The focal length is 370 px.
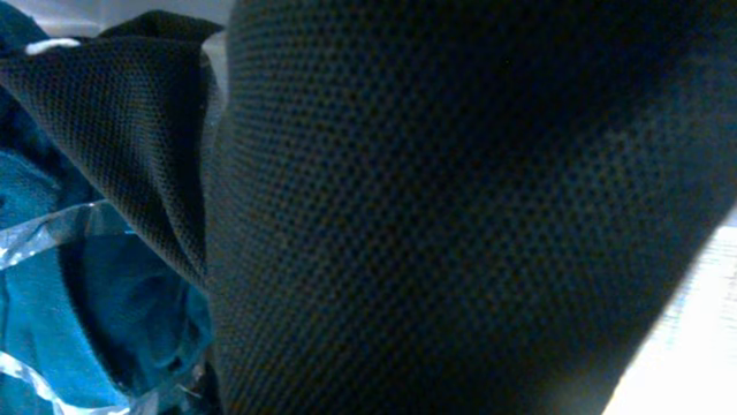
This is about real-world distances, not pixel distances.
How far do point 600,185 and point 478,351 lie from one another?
2.7 centimetres

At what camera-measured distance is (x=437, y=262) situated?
5.0 cm

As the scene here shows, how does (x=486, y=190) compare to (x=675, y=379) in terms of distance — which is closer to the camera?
(x=486, y=190)

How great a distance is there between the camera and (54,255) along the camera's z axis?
0.395ft

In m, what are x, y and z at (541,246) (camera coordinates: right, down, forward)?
(0.023, 0.005, 0.049)

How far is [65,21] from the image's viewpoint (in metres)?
0.178

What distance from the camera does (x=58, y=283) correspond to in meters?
0.121

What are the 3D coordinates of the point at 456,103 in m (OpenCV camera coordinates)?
(0.011, -0.012, 0.045)

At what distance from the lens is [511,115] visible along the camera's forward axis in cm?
4.5

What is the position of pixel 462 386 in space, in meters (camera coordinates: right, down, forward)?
(0.014, 0.026, 0.054)

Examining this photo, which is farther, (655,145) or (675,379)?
(675,379)

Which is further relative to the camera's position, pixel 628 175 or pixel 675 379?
pixel 675 379

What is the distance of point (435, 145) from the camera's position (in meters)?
0.047

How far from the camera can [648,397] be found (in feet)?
0.509

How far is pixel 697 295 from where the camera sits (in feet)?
0.465

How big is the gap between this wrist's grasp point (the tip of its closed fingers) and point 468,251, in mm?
55

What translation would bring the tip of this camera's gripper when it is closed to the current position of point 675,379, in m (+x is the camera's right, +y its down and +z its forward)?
(0.127, 0.036, 0.056)

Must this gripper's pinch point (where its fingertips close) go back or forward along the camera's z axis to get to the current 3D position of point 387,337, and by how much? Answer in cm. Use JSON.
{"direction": "back", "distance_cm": 4.2}

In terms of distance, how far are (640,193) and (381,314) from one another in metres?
0.037

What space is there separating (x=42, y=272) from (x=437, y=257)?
13.7 centimetres

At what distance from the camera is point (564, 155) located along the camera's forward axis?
46 mm

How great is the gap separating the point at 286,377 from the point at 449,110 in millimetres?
46

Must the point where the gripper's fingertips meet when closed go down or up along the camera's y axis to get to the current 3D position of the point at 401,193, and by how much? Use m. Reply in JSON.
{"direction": "up", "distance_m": 0.037}

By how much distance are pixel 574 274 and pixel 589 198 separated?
1.1 centimetres
